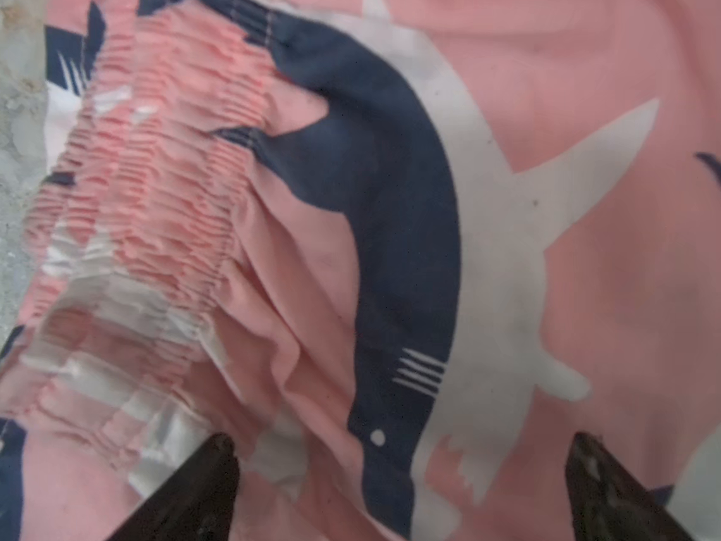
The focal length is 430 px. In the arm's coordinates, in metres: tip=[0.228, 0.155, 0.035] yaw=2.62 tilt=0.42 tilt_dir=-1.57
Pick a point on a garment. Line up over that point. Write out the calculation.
Garment: pixel (532, 126)
Where the gripper would land: (397, 420)
Gap right in the image ≈ 0.031 m
Gap up in the image ≈ 0.067 m
Image right, in the arm's axes = (cos(yaw), sin(yaw)) = (cos(2.62), sin(2.62)) = (-0.867, 0.498)
Image up, in the arm's axes = (-sin(yaw), cos(yaw)) = (-0.498, -0.867)
Move = gap right * image right + gap up * image up = 0.031 * (-0.867, 0.498) + 0.067 * (-0.498, -0.867) = (-0.060, -0.043) m
Target = tip + move = (0.228, 0.155) + (-0.060, -0.043) = (0.168, 0.112) m
Distance to move = sqrt((-0.060)^2 + (-0.043)^2) = 0.074 m
Lined up already (within 0.02 m)? 0.074 >= 0.02, so no
